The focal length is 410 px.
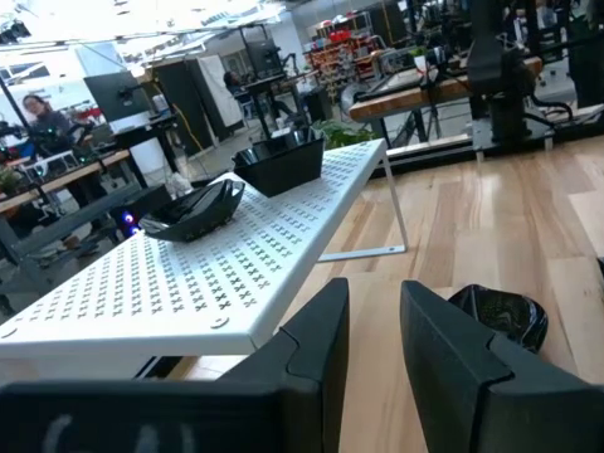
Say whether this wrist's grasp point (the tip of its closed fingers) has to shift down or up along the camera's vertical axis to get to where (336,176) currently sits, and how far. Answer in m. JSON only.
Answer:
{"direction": "up", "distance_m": 0.067}

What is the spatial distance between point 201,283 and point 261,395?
0.253 metres

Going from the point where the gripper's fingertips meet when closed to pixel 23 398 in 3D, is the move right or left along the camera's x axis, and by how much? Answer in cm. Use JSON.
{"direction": "left", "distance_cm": 4.5}

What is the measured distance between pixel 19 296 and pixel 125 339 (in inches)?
152.06

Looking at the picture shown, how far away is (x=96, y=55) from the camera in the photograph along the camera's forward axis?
4.120 meters

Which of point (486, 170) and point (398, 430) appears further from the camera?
point (486, 170)

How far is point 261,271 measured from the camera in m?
0.264

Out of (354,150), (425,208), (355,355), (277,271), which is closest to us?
(277,271)

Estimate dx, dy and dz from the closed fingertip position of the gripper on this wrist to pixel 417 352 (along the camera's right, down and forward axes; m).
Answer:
(0.004, 0.008, -0.021)

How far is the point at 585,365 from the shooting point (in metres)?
0.254

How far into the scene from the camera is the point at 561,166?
0.524m

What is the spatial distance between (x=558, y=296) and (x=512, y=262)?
2.57 inches

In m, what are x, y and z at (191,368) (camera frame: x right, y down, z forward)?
(-0.109, 0.142, 0.420)

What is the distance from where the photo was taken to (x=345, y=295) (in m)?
0.093

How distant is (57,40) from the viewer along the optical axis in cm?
404.5

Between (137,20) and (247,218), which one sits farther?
(137,20)

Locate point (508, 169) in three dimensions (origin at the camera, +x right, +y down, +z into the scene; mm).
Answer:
(307, -85, 575)

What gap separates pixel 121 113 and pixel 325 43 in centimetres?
182.6

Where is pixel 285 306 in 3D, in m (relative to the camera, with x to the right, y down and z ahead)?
(-0.009, 0.047, 0.241)

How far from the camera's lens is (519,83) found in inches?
24.39

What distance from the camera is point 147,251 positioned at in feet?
1.234

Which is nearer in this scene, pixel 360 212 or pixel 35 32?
pixel 360 212

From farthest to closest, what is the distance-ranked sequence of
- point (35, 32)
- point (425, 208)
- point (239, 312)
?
point (35, 32)
point (425, 208)
point (239, 312)

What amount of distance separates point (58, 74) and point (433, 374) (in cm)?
475.9

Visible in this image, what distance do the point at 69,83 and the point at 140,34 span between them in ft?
2.761

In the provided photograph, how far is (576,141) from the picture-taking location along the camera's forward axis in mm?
587

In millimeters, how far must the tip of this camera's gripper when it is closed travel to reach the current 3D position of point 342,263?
391
